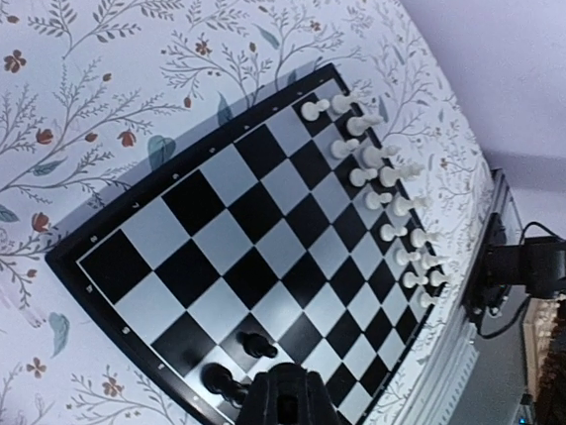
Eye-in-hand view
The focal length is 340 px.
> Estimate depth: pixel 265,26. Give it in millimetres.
276 mm from the camera.
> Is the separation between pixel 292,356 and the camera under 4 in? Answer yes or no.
no
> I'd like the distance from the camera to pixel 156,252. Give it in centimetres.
18.9 cm from the camera.
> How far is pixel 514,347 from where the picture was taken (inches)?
I'd say 21.4 in.
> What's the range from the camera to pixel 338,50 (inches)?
12.9 in or so.
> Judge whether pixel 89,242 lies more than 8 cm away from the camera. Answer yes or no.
yes
